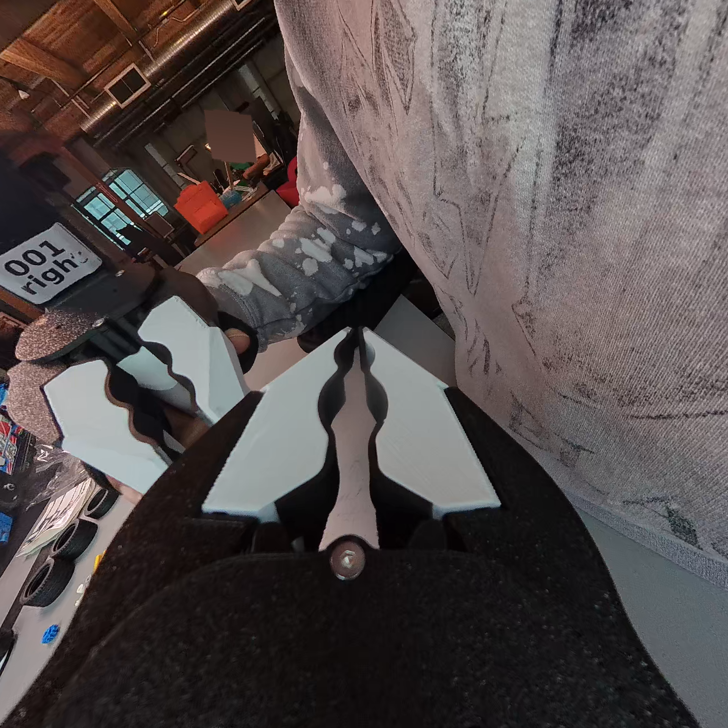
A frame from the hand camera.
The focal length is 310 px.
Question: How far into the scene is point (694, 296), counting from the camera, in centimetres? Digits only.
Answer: 6.6

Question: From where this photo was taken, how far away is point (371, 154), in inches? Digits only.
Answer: 6.8

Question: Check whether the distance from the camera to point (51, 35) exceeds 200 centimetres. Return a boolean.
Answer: True

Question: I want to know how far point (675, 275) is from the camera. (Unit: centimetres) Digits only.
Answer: 6.7

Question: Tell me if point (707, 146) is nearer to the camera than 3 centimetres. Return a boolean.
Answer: False

